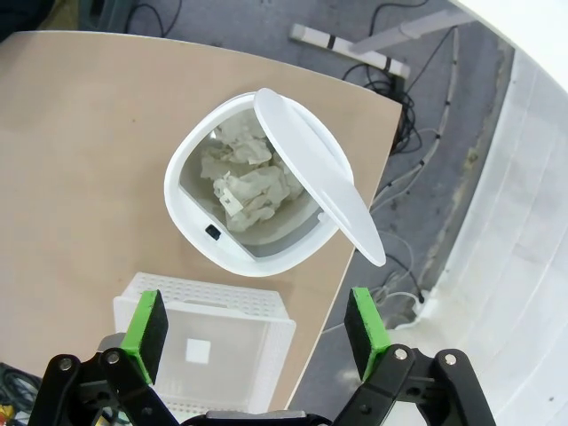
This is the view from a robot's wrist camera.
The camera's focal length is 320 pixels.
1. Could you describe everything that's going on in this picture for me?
A gripper with green-lined fingers looks down at a tan tabletop, where a white rounded container sits with its lid tilted open and crumpled pale material inside. A white plastic basket lies nearer the gripper. Beyond the table edge there are cables on a grey floor and a large white surface on the right.
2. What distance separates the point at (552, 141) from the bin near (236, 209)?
Roughly 130.7 cm
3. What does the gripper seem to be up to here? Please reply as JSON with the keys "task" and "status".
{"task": "possibly handling a lidded container or what is inside it", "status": "gripper open and holding nothing"}
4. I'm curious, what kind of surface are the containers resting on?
A plain tan tabletop
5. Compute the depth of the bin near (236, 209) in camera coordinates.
Roughly 33.2 cm
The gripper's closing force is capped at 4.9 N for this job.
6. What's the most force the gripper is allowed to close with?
4.9 N
